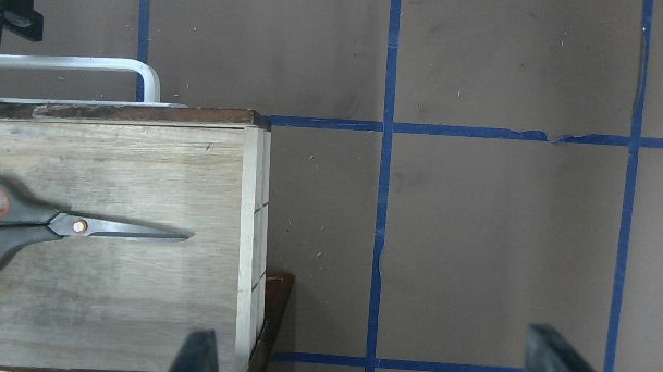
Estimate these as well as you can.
Operator: I need to line up with the handle near (2,242). How far sideways in millimeters?
Robot: 258 mm to the left
Operator: Do I correct left or right to get aligned with the scissors near (19,223)?
Robot: left
Operator: The handle near (2,242) — depth in millimeters?
Robot: approximately 377 mm
Operator: Along the viewing direction, how far away is the scissors near (19,223) in millimeters?
Robot: approximately 377 mm
